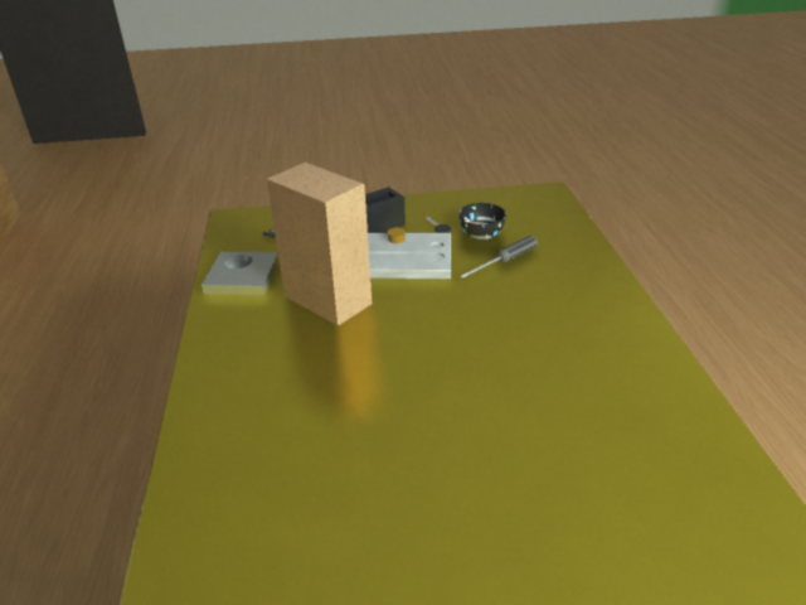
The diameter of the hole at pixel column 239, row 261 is 3.8 centimeters.
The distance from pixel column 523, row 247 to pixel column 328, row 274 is 31.1 centimeters.
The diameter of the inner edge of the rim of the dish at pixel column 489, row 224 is 7.0 centimeters.
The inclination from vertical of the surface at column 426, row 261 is 84 deg.
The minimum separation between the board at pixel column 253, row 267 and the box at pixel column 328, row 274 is 2.9 centimeters.
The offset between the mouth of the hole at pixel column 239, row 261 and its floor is 1.1 centimeters.
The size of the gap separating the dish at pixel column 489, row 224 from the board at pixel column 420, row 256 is 2.5 centimeters.
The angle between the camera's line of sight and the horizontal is 35 deg.
